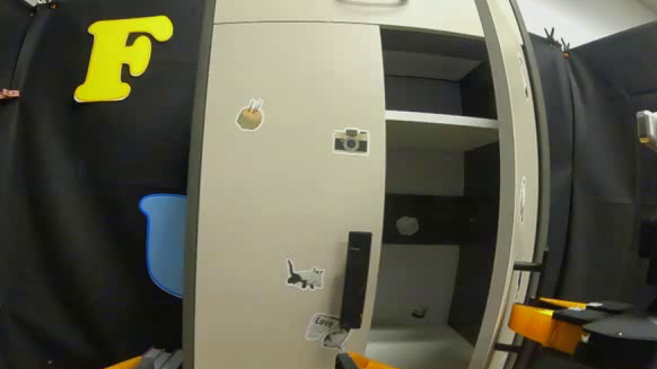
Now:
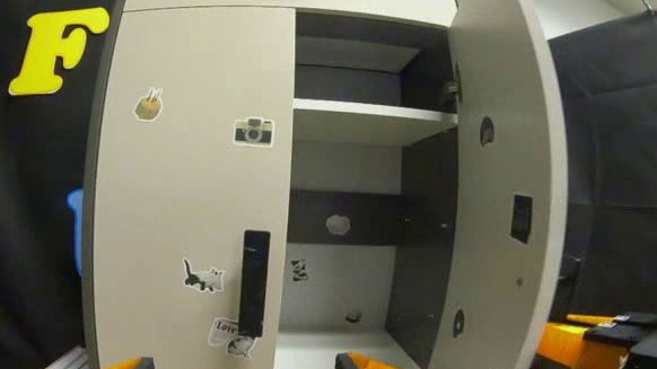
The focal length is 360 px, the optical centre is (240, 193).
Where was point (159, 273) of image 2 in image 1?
[262, 273]
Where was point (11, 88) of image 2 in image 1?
[77, 95]
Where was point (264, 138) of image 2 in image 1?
[361, 147]
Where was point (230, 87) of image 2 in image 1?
[327, 99]
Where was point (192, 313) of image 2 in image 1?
[292, 309]
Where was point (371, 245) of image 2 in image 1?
[437, 244]
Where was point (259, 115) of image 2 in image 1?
[355, 126]
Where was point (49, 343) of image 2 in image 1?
[113, 345]
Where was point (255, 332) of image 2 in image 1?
[354, 325]
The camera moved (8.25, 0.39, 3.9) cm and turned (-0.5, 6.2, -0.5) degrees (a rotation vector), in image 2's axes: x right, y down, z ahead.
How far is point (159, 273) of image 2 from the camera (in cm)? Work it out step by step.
Same point in image 1: (262, 273)
Lens distortion: too large to triangulate
Estimated depth ~ 44.9 cm
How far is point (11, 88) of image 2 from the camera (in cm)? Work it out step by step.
Same point in image 1: (77, 95)
Lens distortion: too large to triangulate
Estimated depth ~ 85.3 cm
